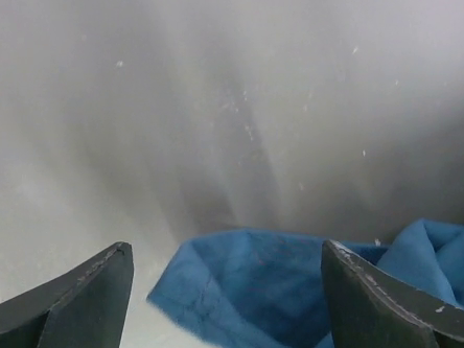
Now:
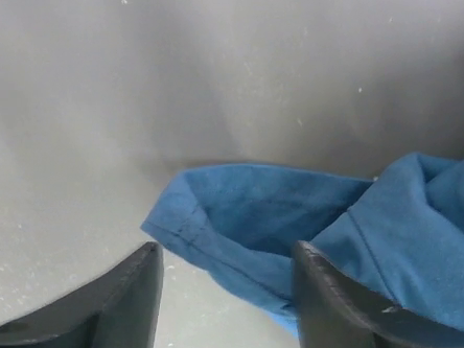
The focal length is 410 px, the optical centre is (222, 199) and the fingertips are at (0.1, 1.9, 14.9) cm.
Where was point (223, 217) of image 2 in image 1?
[229, 287]
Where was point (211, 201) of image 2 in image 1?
[218, 270]
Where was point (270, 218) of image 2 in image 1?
[269, 286]
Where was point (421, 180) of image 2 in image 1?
[431, 248]
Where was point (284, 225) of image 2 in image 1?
[284, 292]
